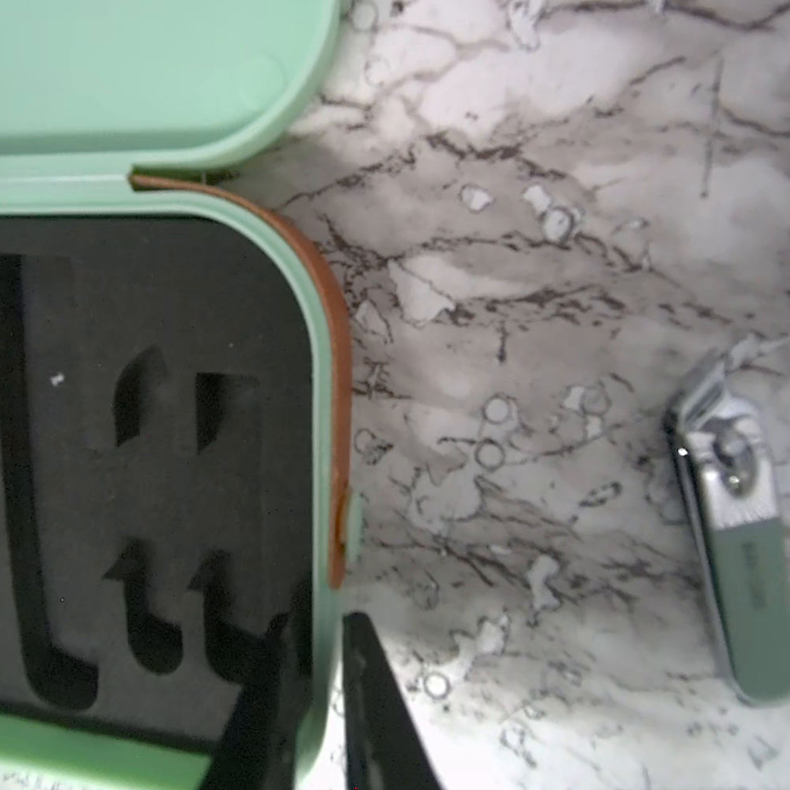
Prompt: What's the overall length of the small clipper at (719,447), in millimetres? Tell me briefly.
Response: The span of the small clipper at (719,447) along its longest direction is 57 millimetres.

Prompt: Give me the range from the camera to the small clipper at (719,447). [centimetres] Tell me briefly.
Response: Along the camera's viewing axis, the small clipper at (719,447) is 8.2 centimetres out.

